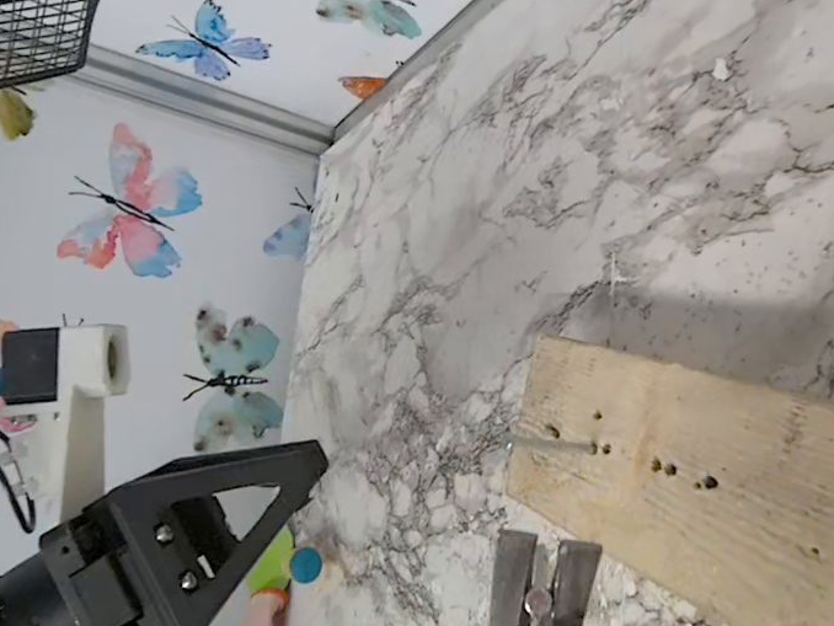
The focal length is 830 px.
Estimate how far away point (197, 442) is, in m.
0.865
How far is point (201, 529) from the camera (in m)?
0.363
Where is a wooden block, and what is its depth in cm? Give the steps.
Location: (795, 528)
Edge pixels: (704, 612), (759, 388)
Apparent size = √((759 - 704)² + (612 - 388)²) = 231 px
Actual size ≈ 7.8 cm
Depth = focal length · actual size / apparent size = 830 · 7.8 / 231 = 28.0 cm
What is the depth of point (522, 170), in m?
0.543
